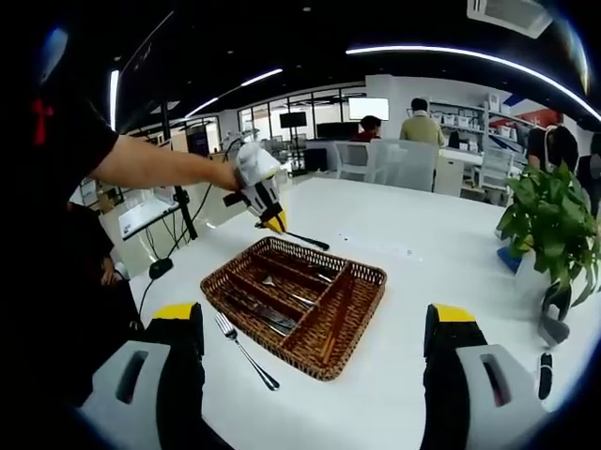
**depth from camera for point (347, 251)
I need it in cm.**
Roughly 55.5cm.

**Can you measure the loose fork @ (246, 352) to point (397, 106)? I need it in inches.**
Roughly 222.0in in a straight line.

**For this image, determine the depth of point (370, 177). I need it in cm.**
Close to 124.4cm.

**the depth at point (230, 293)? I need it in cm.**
Estimated at 42.1cm.

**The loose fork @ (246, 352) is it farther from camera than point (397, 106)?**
No

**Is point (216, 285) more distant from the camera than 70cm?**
No

